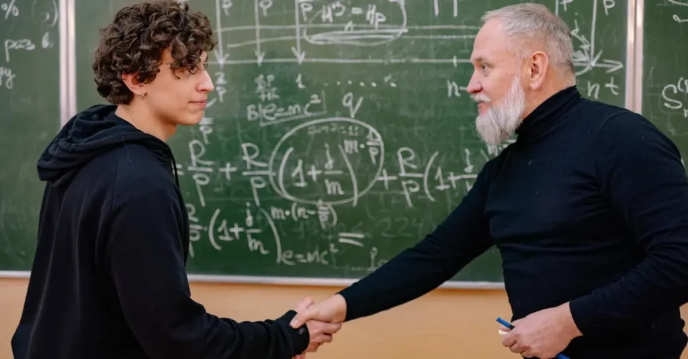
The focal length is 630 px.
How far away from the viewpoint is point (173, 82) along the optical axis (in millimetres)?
1535

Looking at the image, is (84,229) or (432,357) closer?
(84,229)

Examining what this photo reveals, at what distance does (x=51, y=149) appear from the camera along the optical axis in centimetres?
151

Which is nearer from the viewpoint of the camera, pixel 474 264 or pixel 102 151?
pixel 102 151

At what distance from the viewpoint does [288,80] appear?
2631mm

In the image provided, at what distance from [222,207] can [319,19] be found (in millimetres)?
900

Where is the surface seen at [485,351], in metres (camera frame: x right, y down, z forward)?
(0.59, 0.72, 2.63)

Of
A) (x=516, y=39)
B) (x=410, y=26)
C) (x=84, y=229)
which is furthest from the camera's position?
(x=410, y=26)

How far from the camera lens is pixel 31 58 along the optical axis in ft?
9.11

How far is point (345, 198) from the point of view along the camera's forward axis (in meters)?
2.63

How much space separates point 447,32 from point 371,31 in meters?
0.31

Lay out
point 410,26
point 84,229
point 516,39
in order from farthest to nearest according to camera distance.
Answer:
point 410,26 > point 516,39 > point 84,229

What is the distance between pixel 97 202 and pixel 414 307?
1.65 metres

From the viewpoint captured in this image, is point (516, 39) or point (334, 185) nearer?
point (516, 39)

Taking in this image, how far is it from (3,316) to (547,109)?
254 centimetres

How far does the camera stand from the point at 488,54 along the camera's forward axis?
1792 millimetres

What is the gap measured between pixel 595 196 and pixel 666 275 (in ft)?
0.81

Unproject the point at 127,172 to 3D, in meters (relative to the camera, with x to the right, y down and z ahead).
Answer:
(-0.47, -0.02, 1.34)

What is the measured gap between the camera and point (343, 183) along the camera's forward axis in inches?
103

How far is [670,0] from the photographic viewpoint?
2506 millimetres

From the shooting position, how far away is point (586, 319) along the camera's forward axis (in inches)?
57.2

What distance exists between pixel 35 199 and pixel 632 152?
2462 millimetres

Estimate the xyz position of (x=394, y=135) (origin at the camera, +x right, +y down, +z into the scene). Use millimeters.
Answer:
(211, -184, 2600)
